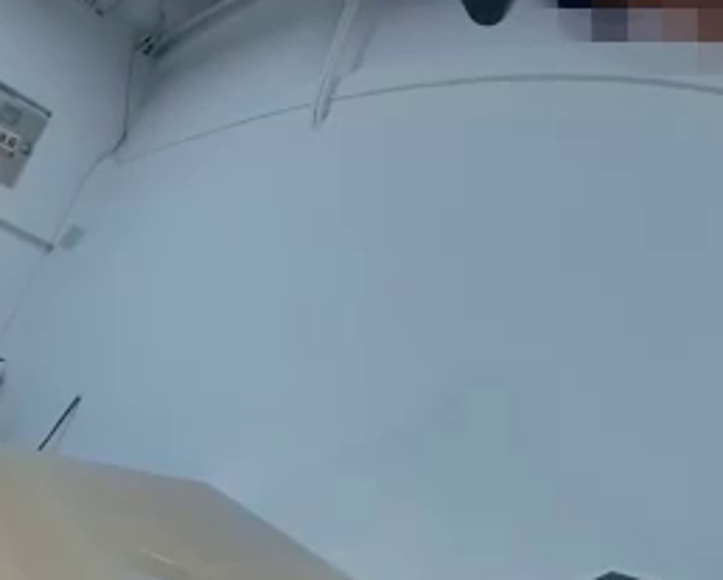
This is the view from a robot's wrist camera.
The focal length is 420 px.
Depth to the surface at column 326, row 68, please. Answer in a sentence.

Along the camera's viewing axis, the surface at column 326, row 68 is 164.3 centimeters out.

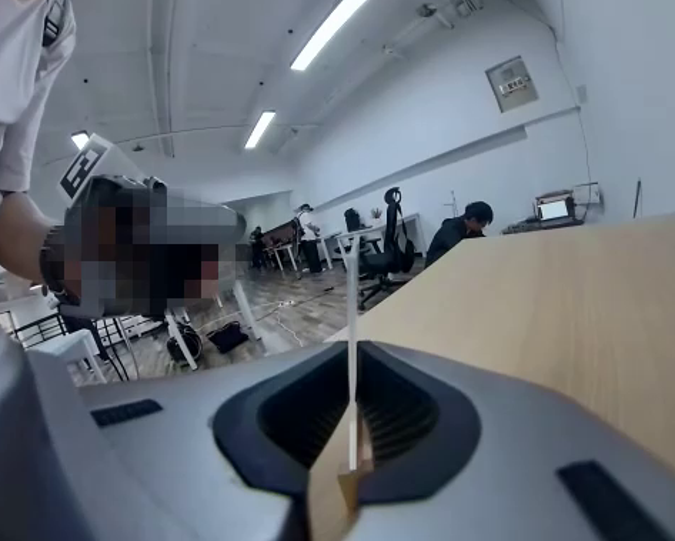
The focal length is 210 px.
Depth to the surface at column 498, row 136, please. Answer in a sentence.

Along the camera's viewing axis, the surface at column 498, row 136 is 184.1 centimeters out.

